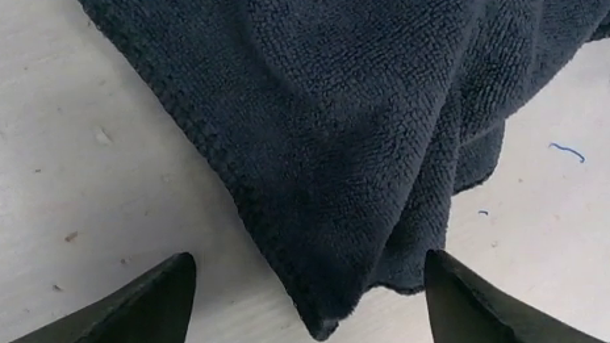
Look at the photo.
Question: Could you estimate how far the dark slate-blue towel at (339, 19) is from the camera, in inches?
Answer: 5.0 inches.

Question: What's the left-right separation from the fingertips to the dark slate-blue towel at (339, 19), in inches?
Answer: Right 0.3 inches.

